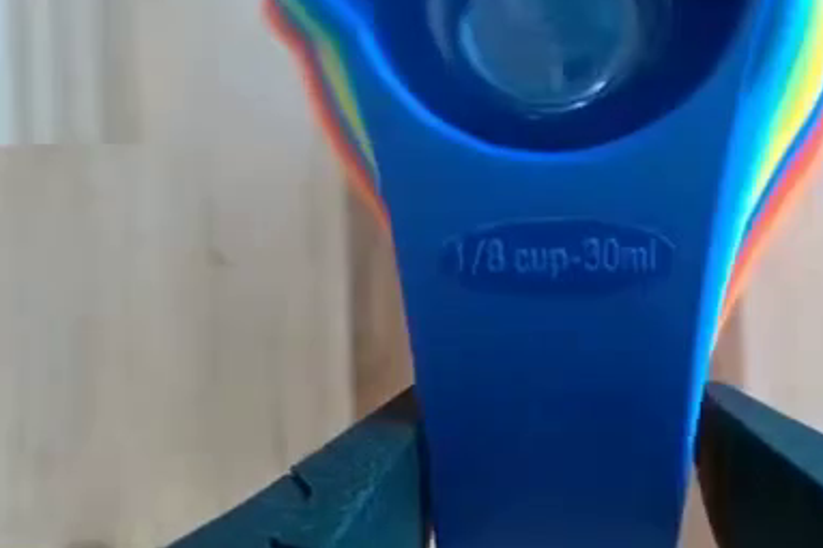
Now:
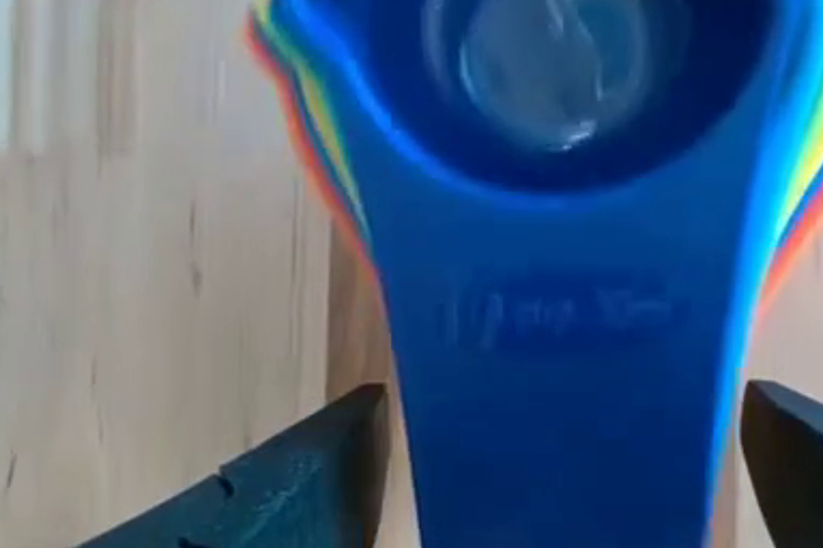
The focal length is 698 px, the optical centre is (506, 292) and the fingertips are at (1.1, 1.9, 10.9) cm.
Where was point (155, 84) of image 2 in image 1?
[162, 77]
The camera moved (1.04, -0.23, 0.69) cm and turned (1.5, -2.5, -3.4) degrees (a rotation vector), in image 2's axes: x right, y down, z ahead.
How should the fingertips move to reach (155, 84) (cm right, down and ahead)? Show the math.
In image 1: (162, 77)
Lens distortion: small
Without the rotation = (162, 77) rotated by (-1.5, 2.5, 3.4) degrees = (214, 82)
Disparity in x = 214 - 155 = 59 px
Pixels from centre = 214 - 506 = -292 px
Depth = (focal length × move right - pixels from centre × move ahead) / disparity = (698 × 1.04 - (-292) × 0.69) / 59 = (725.92 - (-201.48)) / 59 = 927.4 / 59 = 15.7 cm
Right of the camera = (x - centre x) × depth / focal length = (155 - 506) × 15.7 / 698 = -7.9 cm
Down from the camera = (y - centre y) × depth / focal length = (84 - 292) × 15.7 / 698 = -4.7 cm
Offset = (right, down, depth) - fingertips = (-7.9, -4.7, 15.7) - (1.1, 1.9, 10.9) = (-9.0, -6.6, 4.8) cm
Would the fingertips close on that exact spot? no
